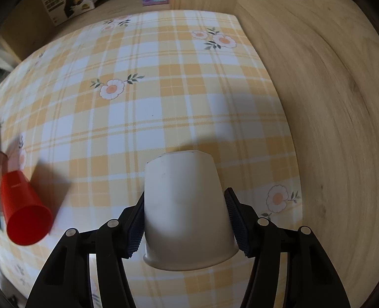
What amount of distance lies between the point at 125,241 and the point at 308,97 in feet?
0.650

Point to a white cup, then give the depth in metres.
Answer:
[184,210], 0.075 metres

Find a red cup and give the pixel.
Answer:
(24, 214)

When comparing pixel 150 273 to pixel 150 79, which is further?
pixel 150 79

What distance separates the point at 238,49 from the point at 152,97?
0.495 feet

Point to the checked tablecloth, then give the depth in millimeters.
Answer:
[144, 111], 141 millimeters

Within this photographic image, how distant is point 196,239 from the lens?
0.068m

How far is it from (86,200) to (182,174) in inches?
4.08

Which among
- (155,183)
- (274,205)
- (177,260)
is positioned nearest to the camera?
(177,260)

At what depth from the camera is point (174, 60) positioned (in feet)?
0.523

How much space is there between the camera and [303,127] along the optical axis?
0.135 m

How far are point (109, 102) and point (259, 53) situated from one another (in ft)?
0.729

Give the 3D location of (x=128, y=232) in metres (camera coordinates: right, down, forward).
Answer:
(-0.031, 0.040, 0.066)

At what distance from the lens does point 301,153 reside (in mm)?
142

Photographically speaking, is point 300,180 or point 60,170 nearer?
point 60,170

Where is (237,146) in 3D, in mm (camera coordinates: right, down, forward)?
(47, -7, 143)

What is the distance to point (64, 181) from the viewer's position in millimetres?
117

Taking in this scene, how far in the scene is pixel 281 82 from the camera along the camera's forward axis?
156 millimetres

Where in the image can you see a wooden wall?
[325, 116]

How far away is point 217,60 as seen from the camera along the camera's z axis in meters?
0.167

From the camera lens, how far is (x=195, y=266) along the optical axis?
0.203ft
